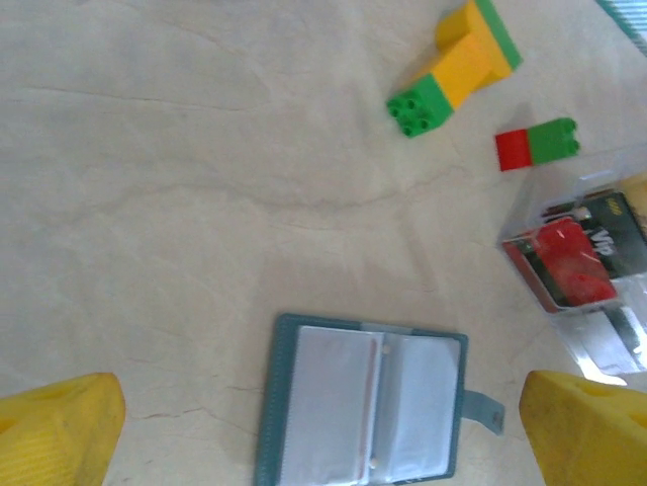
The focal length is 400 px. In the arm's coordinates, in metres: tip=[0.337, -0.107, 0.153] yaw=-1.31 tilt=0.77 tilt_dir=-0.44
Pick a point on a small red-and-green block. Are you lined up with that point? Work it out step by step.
Small red-and-green block: pixel (547, 142)
Going straight down, the gripper lands at: (184, 336)
Offset right in the image ≈ 0.269 m
Offset up in the image ≈ 0.137 m
Image right, in the arm's axes = (cos(yaw), sin(yaw)) = (cos(-1.31), sin(-1.31)) = (0.258, -0.966)
Image up, in the arm's axes = (-sin(yaw), cos(yaw)) = (0.966, 0.258)
Move = offset right × image right + offset up × image up = 0.269 × (0.258, -0.966) + 0.137 × (0.966, 0.258) = (0.202, -0.225) m
Target = tip + move = (0.337, -0.107) + (0.202, -0.225) = (0.539, -0.332) m
Length of the move = √(0.202² + (-0.225)²) = 0.302 m
Lined up (within 0.02 m)? 0.302 ≥ 0.02, so no
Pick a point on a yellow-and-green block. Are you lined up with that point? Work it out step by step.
Yellow-and-green block: pixel (479, 56)
Going straight down, the gripper lands at: (184, 336)
Offset right in the image ≈ 0.192 m
Offset up in the image ≈ 0.189 m
Image right, in the arm's axes = (cos(yaw), sin(yaw)) = (cos(-1.31), sin(-1.31)) = (0.258, -0.966)
Image up, in the arm's axes = (-sin(yaw), cos(yaw)) = (0.966, 0.258)
Move = offset right × image right + offset up × image up = 0.192 × (0.258, -0.966) + 0.189 × (0.966, 0.258) = (0.232, -0.137) m
Target = tip + move = (0.337, -0.107) + (0.232, -0.137) = (0.569, -0.244) m
Length of the move = √(0.232² + (-0.137)²) = 0.269 m
Lined up (within 0.02 m)? 0.269 ≥ 0.02, so no
